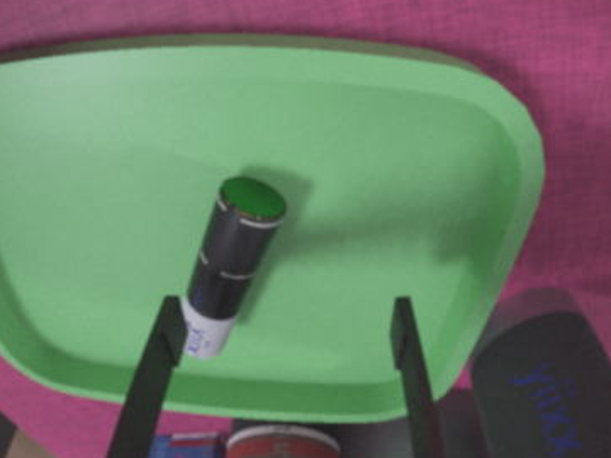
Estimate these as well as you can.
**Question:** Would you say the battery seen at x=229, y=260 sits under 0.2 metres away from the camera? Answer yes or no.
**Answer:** Yes.

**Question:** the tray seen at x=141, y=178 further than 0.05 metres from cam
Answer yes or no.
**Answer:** Yes.

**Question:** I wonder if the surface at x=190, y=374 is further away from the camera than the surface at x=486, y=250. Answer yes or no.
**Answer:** Yes.

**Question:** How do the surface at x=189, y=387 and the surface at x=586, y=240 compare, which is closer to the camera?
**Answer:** The surface at x=586, y=240.

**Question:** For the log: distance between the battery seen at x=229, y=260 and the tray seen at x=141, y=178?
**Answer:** 0.042 metres.

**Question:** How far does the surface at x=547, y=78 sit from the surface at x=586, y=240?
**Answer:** 0.074 metres.

